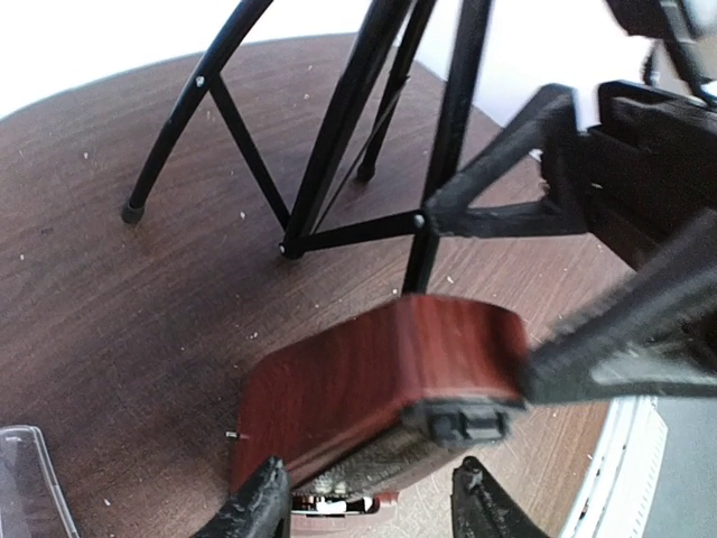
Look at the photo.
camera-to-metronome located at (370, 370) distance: 87 mm.
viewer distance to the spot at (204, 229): 296 mm.
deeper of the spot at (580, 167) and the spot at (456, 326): The spot at (580, 167).
